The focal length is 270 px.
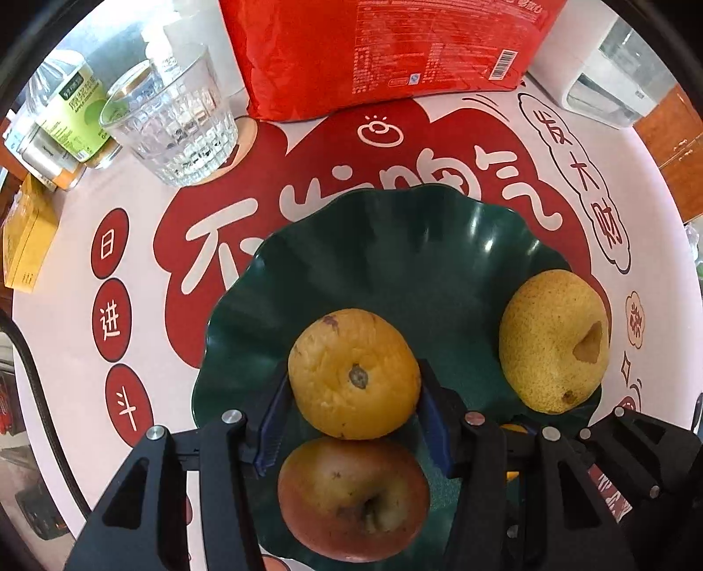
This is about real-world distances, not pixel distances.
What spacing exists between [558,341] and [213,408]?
0.16 meters

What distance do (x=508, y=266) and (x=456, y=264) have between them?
3.3 centimetres

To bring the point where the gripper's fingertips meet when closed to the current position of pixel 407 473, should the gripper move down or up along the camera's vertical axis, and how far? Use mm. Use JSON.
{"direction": "down", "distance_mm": 33}

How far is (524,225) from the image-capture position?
0.13 metres

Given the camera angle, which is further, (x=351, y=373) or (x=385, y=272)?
(x=385, y=272)

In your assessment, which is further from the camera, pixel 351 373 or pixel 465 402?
pixel 465 402

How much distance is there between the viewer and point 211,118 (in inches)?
5.35

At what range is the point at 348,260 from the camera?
133 mm

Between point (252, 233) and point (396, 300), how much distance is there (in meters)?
0.10

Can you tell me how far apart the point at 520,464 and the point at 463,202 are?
0.13m

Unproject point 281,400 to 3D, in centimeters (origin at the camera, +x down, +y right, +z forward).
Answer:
(3.6, -2.4, 8.9)

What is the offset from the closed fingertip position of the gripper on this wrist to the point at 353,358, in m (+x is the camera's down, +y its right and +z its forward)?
(-0.015, 0.001, -0.042)

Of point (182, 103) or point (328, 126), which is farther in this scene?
point (328, 126)

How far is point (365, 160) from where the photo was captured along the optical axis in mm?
166

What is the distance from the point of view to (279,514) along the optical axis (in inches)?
4.24

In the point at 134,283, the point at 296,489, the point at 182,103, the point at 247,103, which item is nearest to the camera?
the point at 296,489

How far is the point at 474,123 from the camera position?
0.18 meters

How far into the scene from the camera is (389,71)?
138 mm

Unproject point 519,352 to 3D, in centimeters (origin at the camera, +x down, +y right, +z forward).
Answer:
(2.5, 7.6, 10.2)

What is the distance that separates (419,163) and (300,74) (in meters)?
0.10

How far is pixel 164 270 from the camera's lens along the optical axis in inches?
5.96

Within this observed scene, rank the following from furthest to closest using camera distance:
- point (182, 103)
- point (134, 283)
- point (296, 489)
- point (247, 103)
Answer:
1. point (247, 103)
2. point (134, 283)
3. point (182, 103)
4. point (296, 489)

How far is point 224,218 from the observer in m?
0.16

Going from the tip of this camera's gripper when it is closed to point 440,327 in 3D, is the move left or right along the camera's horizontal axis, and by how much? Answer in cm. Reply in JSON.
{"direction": "right", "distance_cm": 4.8}

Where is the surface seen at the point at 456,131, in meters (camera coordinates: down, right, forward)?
(-0.134, 0.086, 0.174)

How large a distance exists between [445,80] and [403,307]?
7.57 inches

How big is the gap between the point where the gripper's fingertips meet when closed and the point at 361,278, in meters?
0.04
